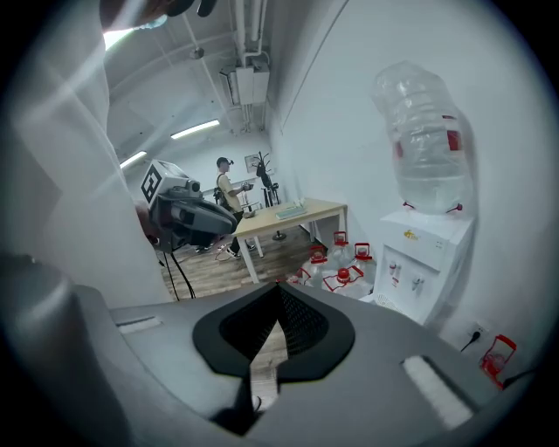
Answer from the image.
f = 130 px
Could you work out the distance between the spot at pixel (208, 134) and the spot at pixel (314, 122)? Report lengths in m. Answer in JSON. -> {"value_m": 4.25}
how far between the spot at pixel (203, 106) and the spot at pixel (252, 147)
Report lengths in m. Answer in JSON. -> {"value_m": 2.05}
Which lies at a shorter distance from the camera: the spot at pixel (304, 160) or the spot at pixel (317, 118)? Answer in JSON. -> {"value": "spot at pixel (317, 118)"}
Give the depth of the spot at pixel (314, 122) relative to the camera. Report lengths in m. Answer in JSON. -> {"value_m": 1.24}
